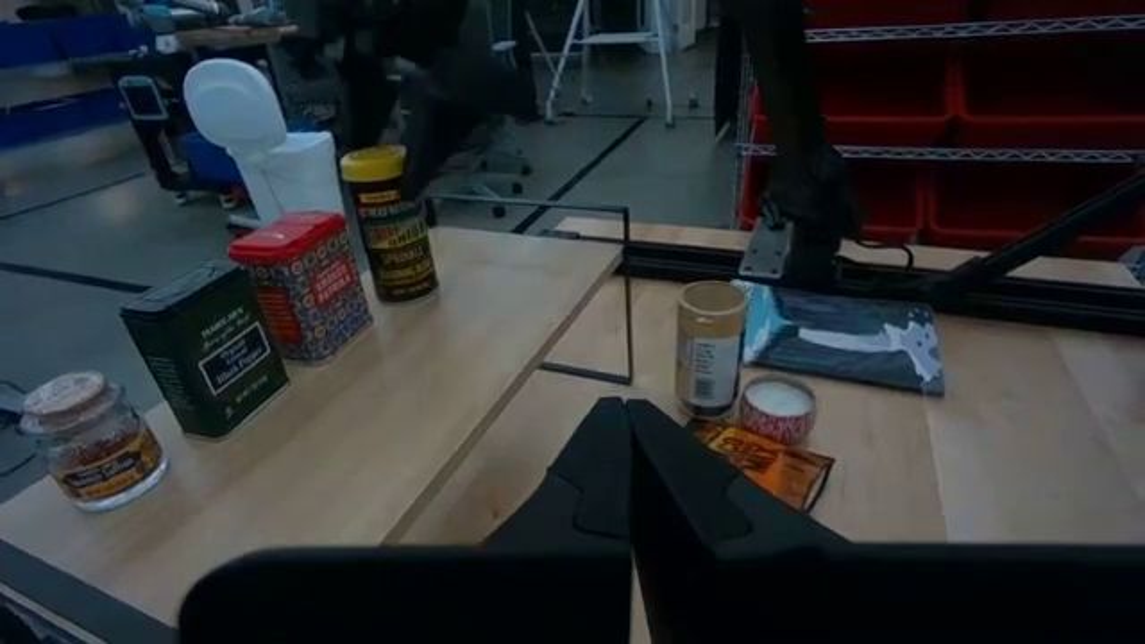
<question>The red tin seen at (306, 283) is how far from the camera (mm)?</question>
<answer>around 352 mm</answer>
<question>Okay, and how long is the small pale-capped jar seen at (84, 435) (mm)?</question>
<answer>around 66 mm</answer>
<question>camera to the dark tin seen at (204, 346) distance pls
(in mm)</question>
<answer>around 297 mm</answer>
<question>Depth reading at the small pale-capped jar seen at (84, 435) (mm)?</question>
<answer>around 262 mm</answer>
